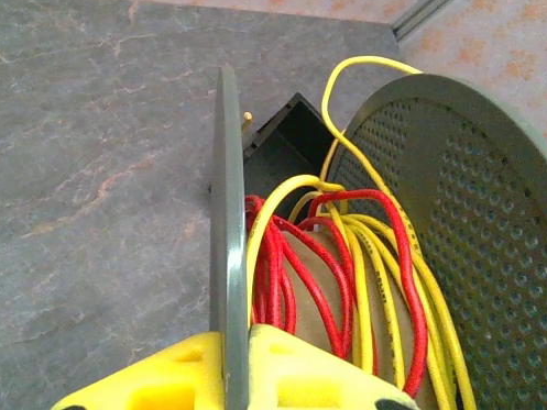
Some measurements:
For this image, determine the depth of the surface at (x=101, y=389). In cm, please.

6.6 cm

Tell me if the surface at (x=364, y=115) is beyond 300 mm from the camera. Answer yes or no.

no

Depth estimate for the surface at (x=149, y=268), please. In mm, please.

489 mm

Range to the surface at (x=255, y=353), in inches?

3.1 in

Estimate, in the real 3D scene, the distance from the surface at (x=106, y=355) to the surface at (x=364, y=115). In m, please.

0.381 m

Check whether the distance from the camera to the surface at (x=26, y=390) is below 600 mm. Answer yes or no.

yes

